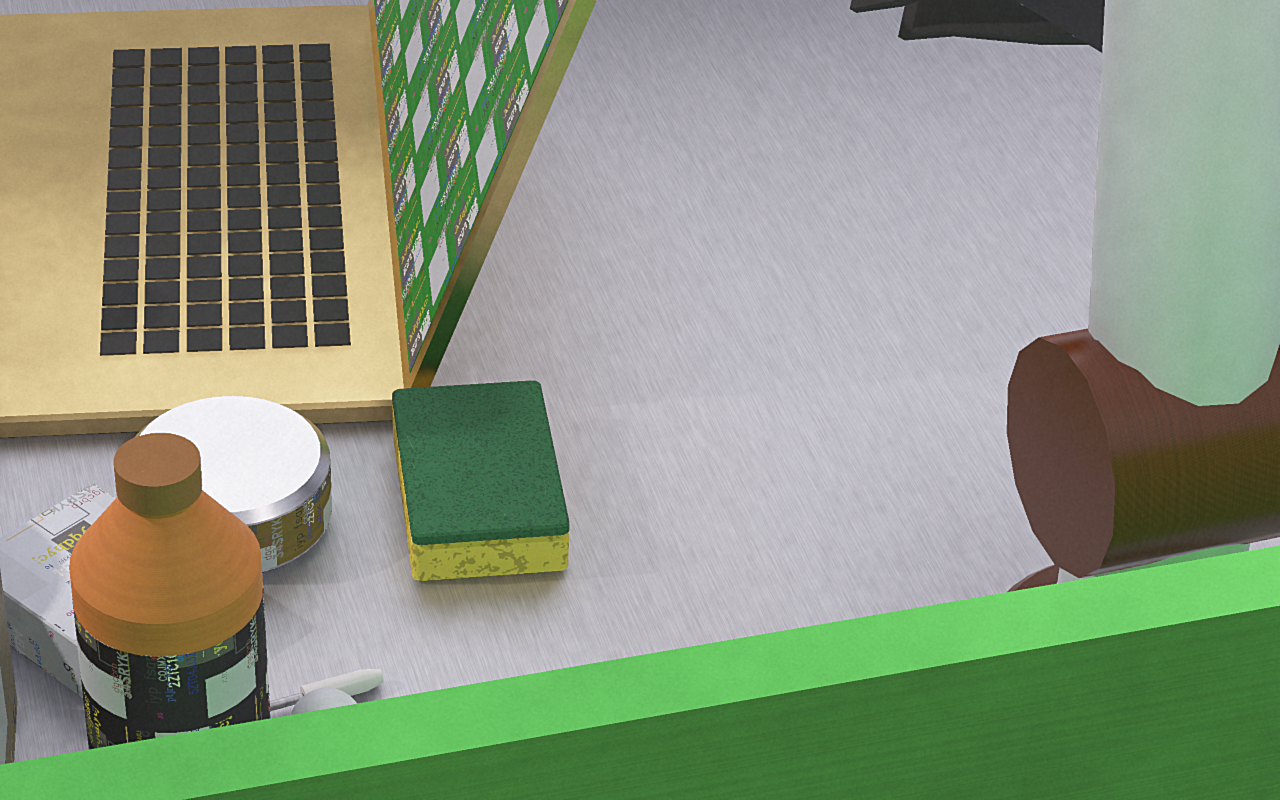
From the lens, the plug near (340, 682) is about 3.7 ft away.
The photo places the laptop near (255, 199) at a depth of 4.5 ft.
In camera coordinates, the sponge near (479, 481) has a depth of 3.9 ft.
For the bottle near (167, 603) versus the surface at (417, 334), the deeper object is the surface at (417, 334).
